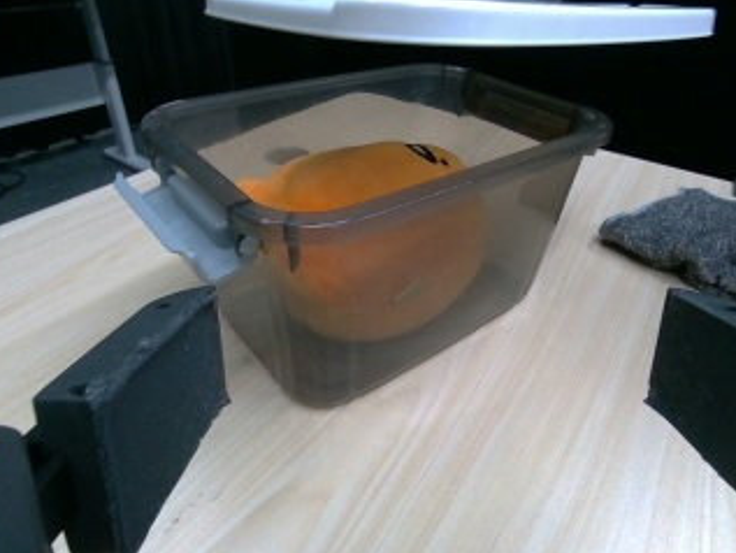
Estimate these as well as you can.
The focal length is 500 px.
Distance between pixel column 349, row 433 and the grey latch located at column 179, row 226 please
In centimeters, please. 13.3 centimeters
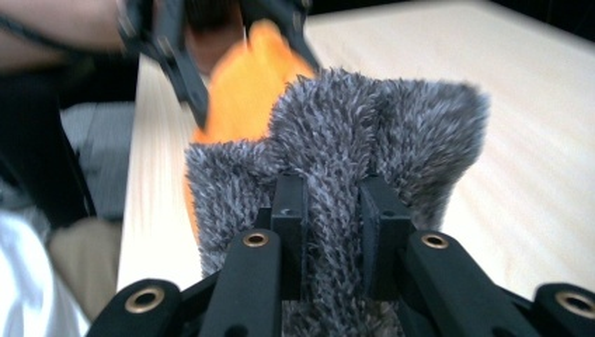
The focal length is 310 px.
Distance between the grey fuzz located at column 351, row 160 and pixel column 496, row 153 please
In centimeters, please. 25.1 centimeters
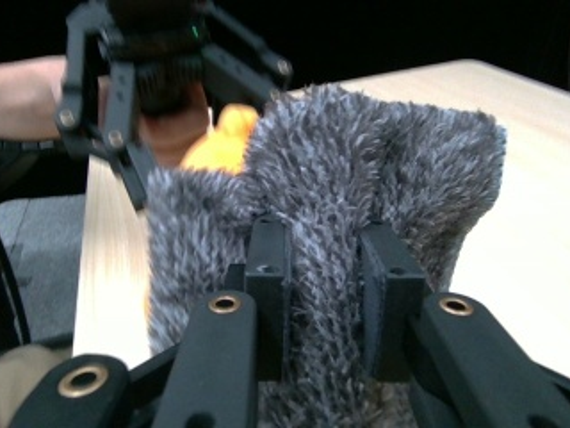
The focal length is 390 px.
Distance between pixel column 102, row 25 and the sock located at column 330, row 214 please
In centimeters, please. 16.4 centimeters
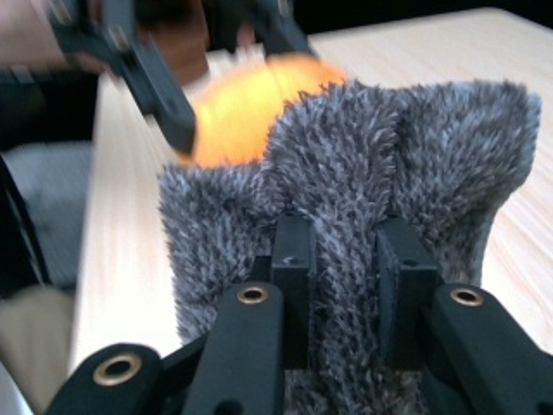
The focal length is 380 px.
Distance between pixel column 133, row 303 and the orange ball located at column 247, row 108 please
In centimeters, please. 15.4 centimeters
